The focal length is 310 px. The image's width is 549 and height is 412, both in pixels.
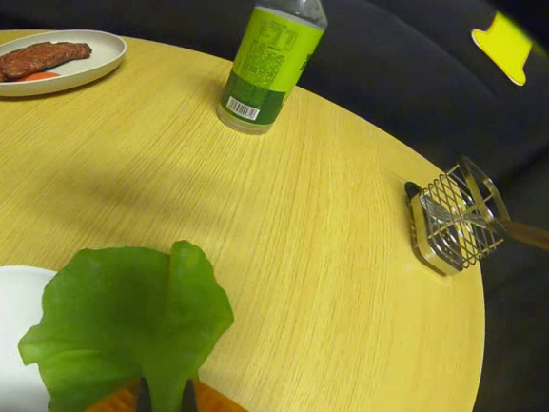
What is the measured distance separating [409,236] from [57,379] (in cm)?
34.7

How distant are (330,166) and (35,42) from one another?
1.465 ft

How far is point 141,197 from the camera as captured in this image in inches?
8.32

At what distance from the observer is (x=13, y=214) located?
0.16m

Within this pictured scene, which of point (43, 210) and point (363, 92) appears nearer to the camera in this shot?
point (43, 210)

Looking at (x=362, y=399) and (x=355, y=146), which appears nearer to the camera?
(x=362, y=399)

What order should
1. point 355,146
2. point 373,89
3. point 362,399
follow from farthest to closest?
point 373,89, point 355,146, point 362,399

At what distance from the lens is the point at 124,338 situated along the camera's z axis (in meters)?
0.13

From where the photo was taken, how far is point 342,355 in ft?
0.64

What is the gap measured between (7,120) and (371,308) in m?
0.38

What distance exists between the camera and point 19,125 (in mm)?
211

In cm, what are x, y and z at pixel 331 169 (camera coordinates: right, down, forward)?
(6.4, -4.6, 33.7)

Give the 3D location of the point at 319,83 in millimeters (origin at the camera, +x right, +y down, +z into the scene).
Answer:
(96, -251, 521)

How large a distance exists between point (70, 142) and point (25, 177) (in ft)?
0.19

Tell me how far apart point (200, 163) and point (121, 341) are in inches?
7.02

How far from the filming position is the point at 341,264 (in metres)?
0.25

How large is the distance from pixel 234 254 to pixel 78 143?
0.554 ft

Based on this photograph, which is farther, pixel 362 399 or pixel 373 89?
pixel 373 89

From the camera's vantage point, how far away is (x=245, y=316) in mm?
184

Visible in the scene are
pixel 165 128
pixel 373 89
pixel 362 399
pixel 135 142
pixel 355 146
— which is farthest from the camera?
pixel 373 89

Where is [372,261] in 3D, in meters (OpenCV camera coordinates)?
(0.091, 0.052, 0.271)

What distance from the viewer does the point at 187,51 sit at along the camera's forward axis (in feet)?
1.43

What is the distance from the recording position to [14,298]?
12.1 cm
